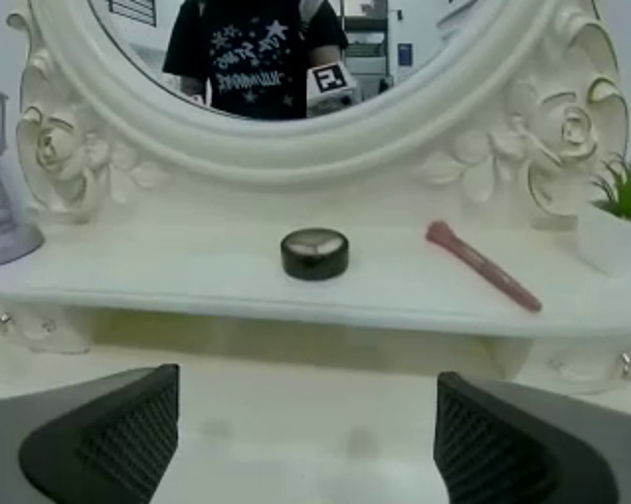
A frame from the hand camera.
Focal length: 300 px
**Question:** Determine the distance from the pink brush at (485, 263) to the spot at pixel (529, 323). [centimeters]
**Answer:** 5

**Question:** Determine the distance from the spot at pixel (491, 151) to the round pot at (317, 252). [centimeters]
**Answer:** 17

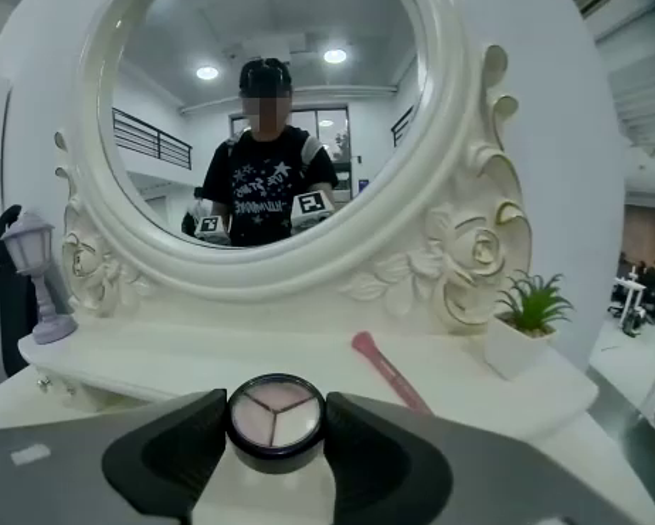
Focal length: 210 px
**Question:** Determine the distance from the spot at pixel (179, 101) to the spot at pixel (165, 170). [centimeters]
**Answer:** 153

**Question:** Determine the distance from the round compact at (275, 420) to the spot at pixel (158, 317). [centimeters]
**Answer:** 25

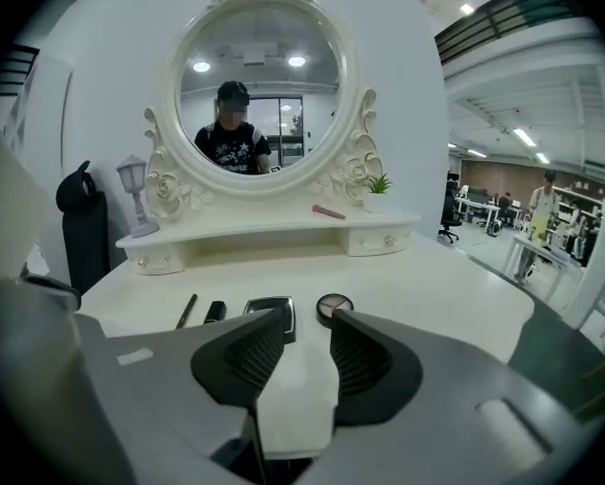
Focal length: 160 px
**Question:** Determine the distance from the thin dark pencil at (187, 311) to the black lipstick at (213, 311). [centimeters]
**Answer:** 6

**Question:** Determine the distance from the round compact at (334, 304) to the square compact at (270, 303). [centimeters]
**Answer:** 8

